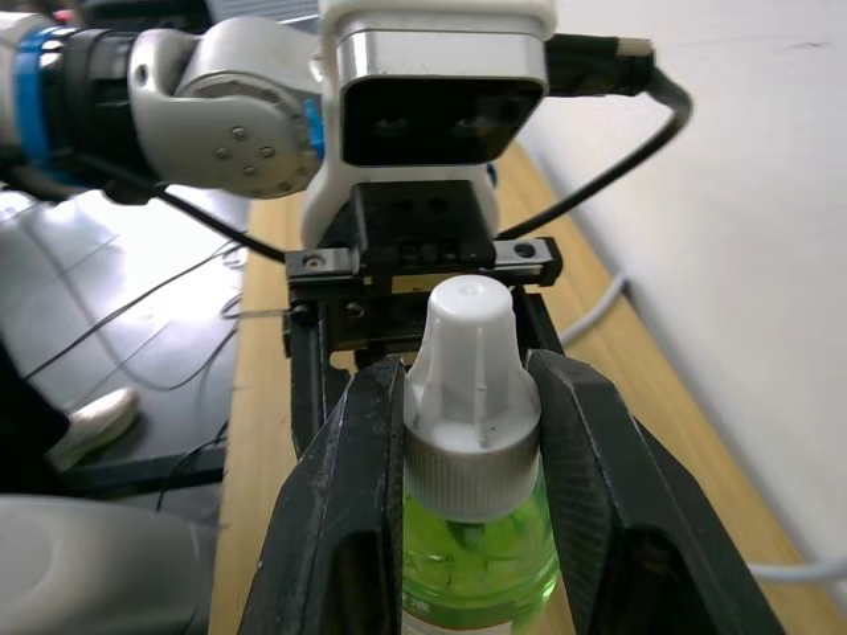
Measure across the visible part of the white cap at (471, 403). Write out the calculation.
Physical span ≈ 4.4 cm
Edge pixels: (471, 275), (471, 521)
Span in the image = 521 - 275 = 246 px
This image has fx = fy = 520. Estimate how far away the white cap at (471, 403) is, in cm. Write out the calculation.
Depth = focal length · physical span / span in the image = 520 · 4.4 / 246 = 9.3 cm
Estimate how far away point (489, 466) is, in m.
0.087
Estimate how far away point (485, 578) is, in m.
0.103
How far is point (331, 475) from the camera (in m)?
0.066
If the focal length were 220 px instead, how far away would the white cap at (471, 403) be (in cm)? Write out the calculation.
Depth = focal length · physical span / span in the image = 220 · 4.4 / 246 = 3.9 cm
